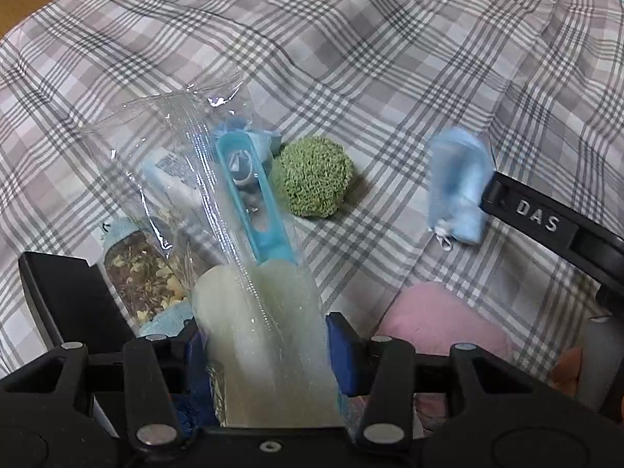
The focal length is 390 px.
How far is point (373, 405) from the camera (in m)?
0.07
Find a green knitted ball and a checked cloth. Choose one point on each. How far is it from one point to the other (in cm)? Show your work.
Green knitted ball: at (312, 177), depth ≈ 26.6 cm
Checked cloth: at (371, 28), depth ≈ 38.6 cm
Gap in the image plane ≈ 21.1 cm
Depth gap = 38.6 - 26.6 = 12.0 cm
Total distance = √(gap in the image plane² + depth gap²) = √(21.1² + 12.0²) = 24.3 cm
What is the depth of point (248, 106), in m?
0.35
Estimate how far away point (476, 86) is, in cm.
35.9
